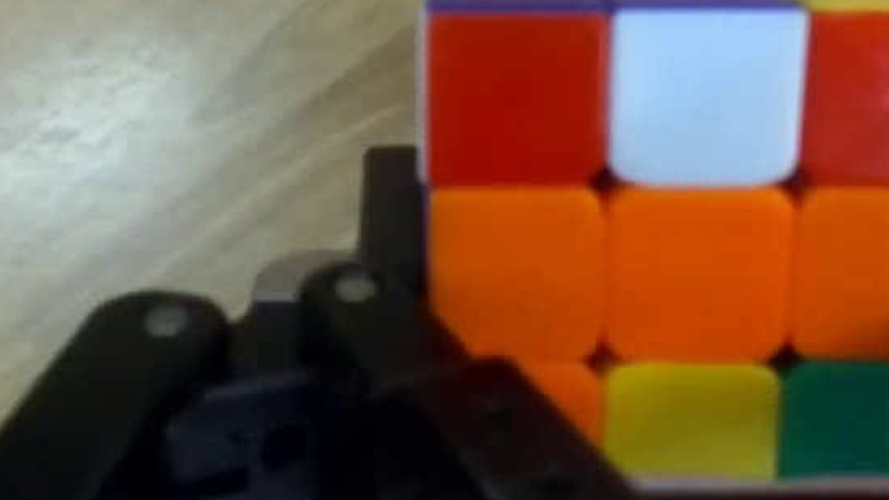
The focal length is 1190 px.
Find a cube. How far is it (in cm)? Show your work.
Pixel: (707, 33)
Opposite edges: (609, 83), (805, 83)
Size in pixels = 805 - 609 = 196 px
True size: about 2.0 cm
Depth = focal length * true size / size in pixels = 1190 * 2.0 / 196 = 12.1 cm
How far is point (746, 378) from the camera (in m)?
0.13
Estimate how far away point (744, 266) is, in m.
0.13
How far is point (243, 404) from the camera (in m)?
0.11
